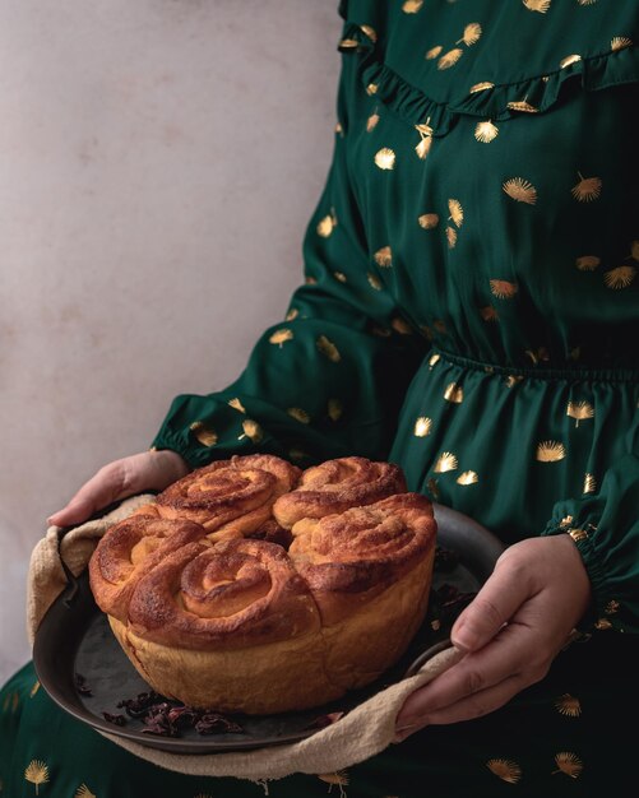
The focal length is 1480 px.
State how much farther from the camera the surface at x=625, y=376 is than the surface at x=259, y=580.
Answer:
17.1 centimetres
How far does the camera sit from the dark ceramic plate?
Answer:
100.6 centimetres
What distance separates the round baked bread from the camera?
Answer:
92.1 centimetres
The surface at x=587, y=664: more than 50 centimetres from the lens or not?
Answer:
Yes
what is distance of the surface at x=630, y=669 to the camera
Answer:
103.7 centimetres
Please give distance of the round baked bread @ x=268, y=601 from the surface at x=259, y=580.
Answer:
2.0 centimetres
